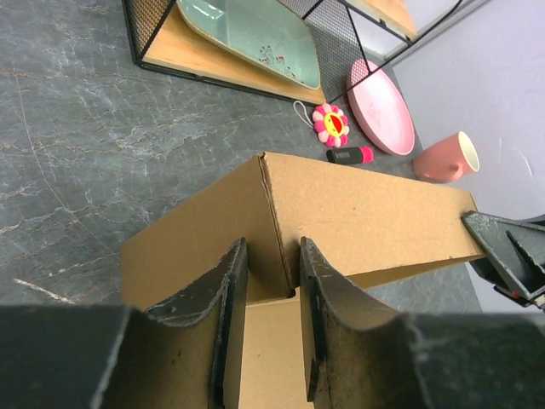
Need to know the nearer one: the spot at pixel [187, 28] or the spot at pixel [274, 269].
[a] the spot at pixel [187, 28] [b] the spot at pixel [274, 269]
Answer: [b] the spot at pixel [274, 269]
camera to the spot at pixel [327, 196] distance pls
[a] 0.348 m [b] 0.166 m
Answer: [b] 0.166 m
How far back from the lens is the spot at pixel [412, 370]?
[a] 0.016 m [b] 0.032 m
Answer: [b] 0.032 m
